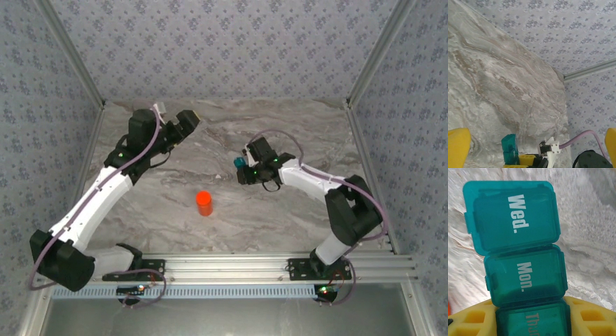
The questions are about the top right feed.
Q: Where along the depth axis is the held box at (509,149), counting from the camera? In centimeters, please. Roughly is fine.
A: ~31 centimeters.
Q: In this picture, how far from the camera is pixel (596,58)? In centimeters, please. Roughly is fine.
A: ~76 centimeters.
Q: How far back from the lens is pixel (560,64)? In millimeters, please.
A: ~816 millimeters.
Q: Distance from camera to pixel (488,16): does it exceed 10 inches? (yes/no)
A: Yes.
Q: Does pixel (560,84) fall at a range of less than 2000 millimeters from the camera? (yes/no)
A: Yes.
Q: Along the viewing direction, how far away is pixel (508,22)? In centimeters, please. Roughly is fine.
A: ~53 centimeters.
